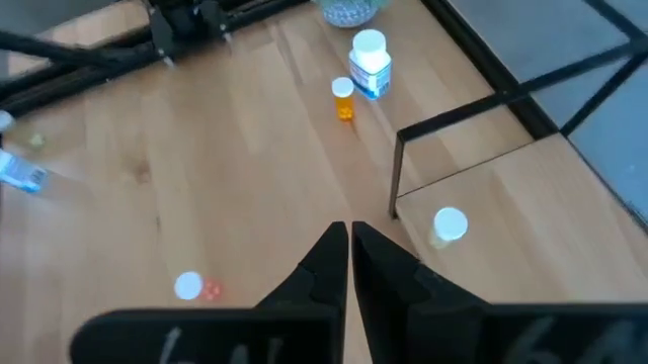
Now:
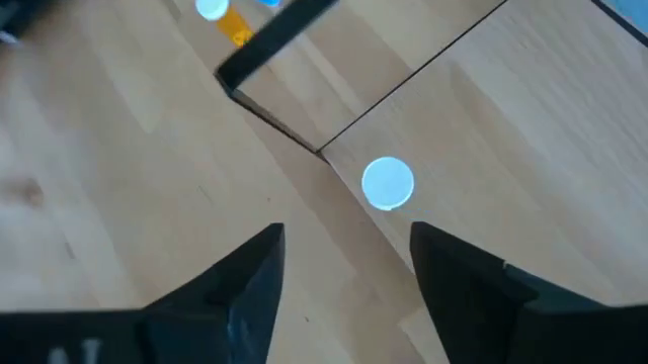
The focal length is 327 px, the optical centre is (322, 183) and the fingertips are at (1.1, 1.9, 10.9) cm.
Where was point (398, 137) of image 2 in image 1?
[449, 204]
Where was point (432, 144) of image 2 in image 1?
[470, 215]
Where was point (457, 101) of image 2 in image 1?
[491, 194]
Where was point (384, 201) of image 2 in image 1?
[450, 232]
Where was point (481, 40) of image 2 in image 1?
[512, 163]
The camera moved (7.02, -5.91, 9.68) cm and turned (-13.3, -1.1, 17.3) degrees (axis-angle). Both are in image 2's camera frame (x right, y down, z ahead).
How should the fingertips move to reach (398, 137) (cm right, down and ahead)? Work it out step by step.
Same point in image 1: (449, 204)
Lens distortion: small
Corrected for the turn = (449, 204) rotated by (13.3, 1.1, -17.3) degrees = (448, 87)
Parallax in x = 448 − 398 = 50 px
Pixels from centre = 448 − 322 = 126 px
Depth = (focal length × move right − pixels from centre × move ahead) / parallax = (327 × 7.02 − 126 × 9.68) / 50 = (2295.54 − 1219.68) / 50 = 1075.86 / 50 = 21.5 cm
Right of the camera = (x − centre x) × depth / focal length = (398 − 322) × 21.5 / 327 = 5.0 cm
Down from the camera = (y − centre y) × depth / focal length = (137 − 183) × 21.5 / 327 = -3.0 cm
Offset = (right, down, depth) − fingertips = (5.0, -3.0, 21.5) − (1.1, 1.9, 10.9) = (3.9, -4.9, 10.6) cm
Between the fingers? no
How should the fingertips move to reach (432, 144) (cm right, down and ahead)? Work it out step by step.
Same point in image 1: (470, 215)
Lens distortion: small
Corrected for the turn = (470, 215) rotated by (13.3, 1.1, -17.3) degrees = (472, 92)
Parallax in y = 92 − 144 = -52 px
Pixels from centre = 92 − 183 = -91 px
Depth = (focal length × move down − pixels from centre × move ahead) / parallax = (327 × (-5.91) − (-91) × 9.68) / (-52) = (-1932.57 − (-880.88)) / (-52) = -1051.69 / (-52) = 20.2 cm
Right of the camera = (x − centre x) × depth / focal length = (432 − 322) × 20.2 / 327 = 6.8 cm
Down from the camera = (y − centre y) × depth / focal length = (144 − 183) × 20.2 / 327 = -2.4 cm
Offset = (right, down, depth) − fingertips = (6.8, -2.4, 20.2) − (1.1, 1.9, 10.9) = (5.7, -4.3, 9.3) cm
Between the fingers? no
